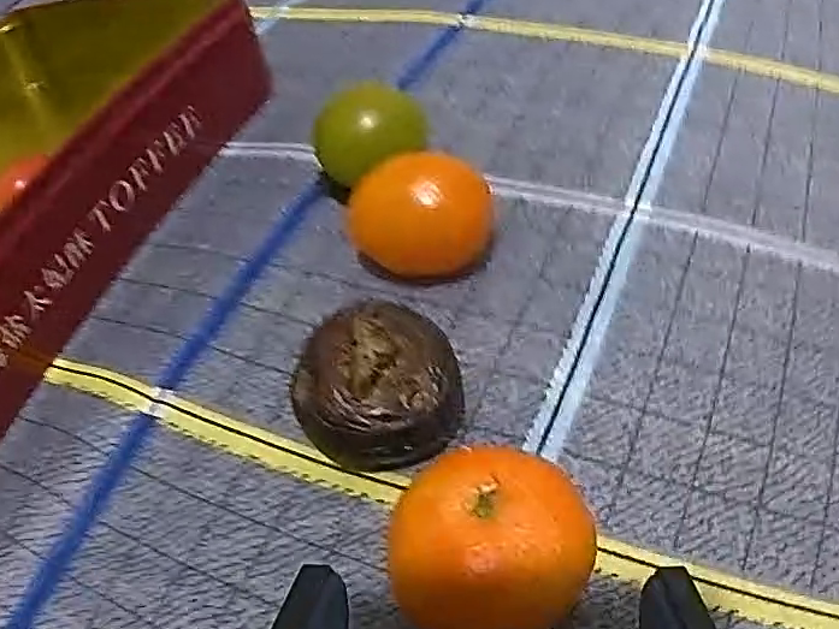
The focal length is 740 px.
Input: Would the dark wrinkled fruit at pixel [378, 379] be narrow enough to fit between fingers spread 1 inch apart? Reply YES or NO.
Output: NO.
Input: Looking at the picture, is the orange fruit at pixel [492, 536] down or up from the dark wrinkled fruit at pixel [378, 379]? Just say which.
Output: Down.
